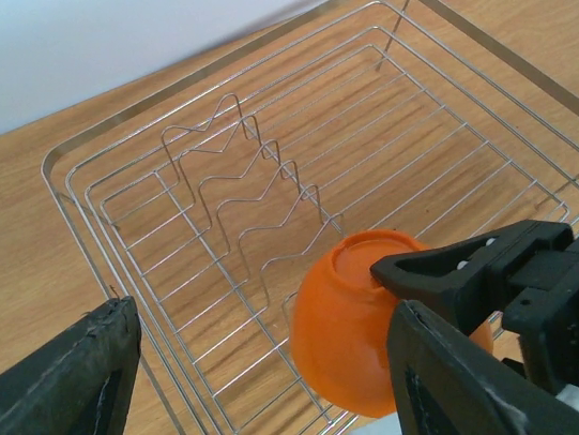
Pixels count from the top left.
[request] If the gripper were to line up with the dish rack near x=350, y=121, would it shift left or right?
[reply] right
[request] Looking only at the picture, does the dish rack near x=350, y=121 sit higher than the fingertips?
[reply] yes
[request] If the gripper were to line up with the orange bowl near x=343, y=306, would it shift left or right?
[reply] right
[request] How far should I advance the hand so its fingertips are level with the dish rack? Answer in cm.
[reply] 39.2 centimeters
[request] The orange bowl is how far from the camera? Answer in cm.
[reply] 23.1 centimeters
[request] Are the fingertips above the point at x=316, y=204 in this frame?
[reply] no
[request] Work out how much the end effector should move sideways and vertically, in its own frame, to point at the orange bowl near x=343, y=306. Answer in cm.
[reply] right: 4.4 centimeters and down: 9.5 centimeters
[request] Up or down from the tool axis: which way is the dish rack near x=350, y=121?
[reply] down
